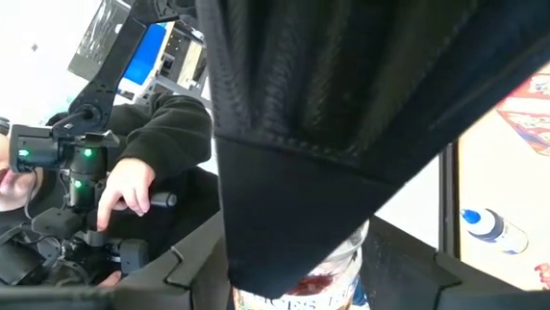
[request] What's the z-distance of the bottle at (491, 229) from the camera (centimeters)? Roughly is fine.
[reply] 39 cm
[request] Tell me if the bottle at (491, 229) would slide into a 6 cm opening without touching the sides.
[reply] Yes
